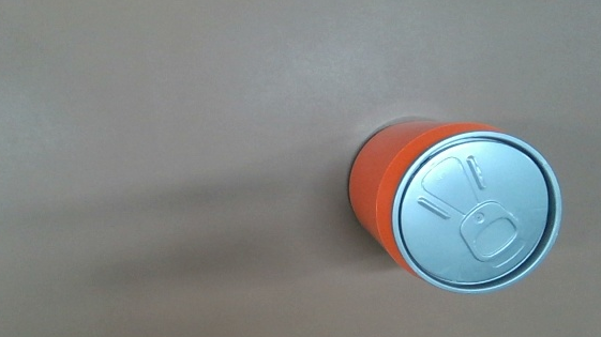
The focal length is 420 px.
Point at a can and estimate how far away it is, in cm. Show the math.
Pixel: (459, 199)
Edge pixels: (417, 275), (491, 127)
Size in pixels = √((491 − 417)² + (275 − 127)²) = 165 px
Actual size ≈ 16.3 cm
Distance from the camera = focal length × actual size ÷ size in pixels = 420 × 16.3 ÷ 165 = 41.5 cm
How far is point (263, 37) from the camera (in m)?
0.569
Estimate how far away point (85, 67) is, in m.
0.585
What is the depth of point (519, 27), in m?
0.553
